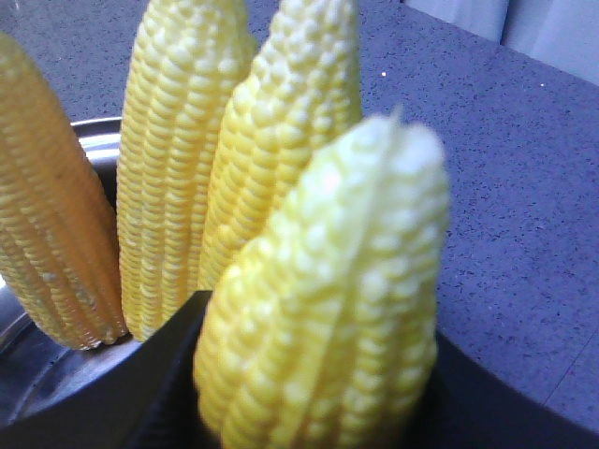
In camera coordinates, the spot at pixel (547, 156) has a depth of 14 inches.
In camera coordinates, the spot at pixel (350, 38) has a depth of 4 inches.
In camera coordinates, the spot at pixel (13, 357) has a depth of 9 inches.
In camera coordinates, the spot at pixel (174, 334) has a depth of 4 inches.
